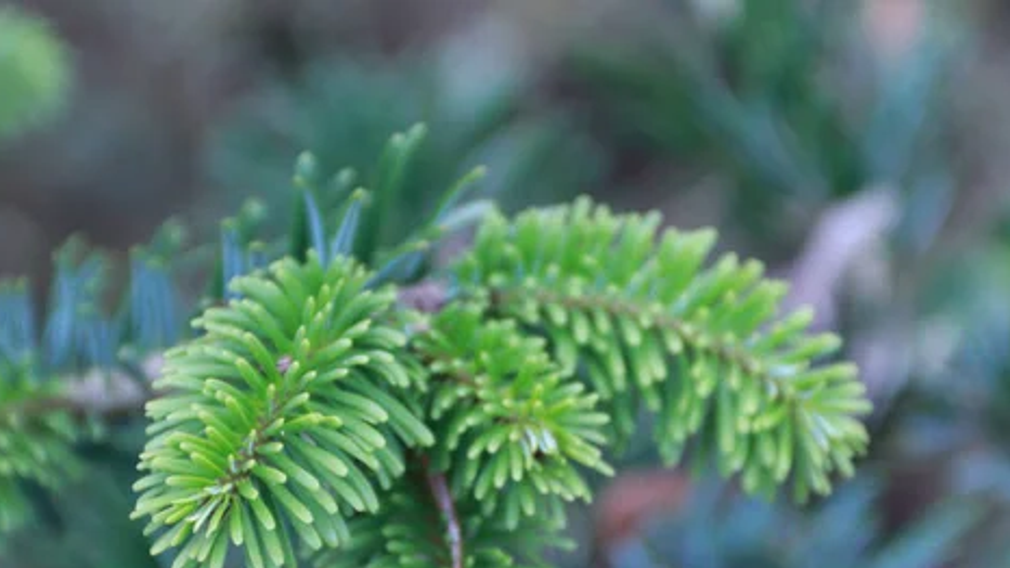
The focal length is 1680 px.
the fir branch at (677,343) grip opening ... 1.1 inches
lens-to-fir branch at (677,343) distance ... 8.6 inches
